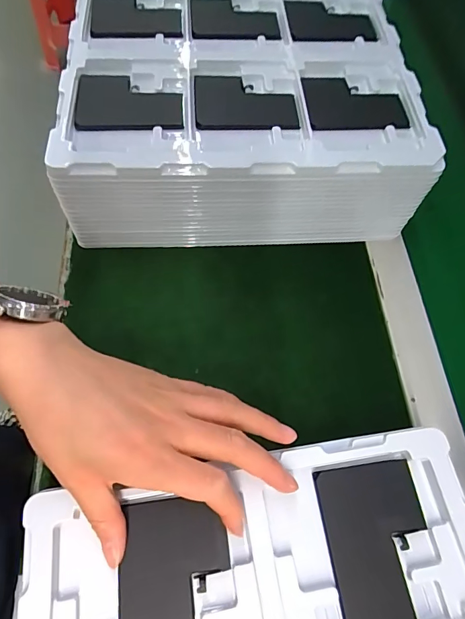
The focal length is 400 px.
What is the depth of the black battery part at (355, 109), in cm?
36.1
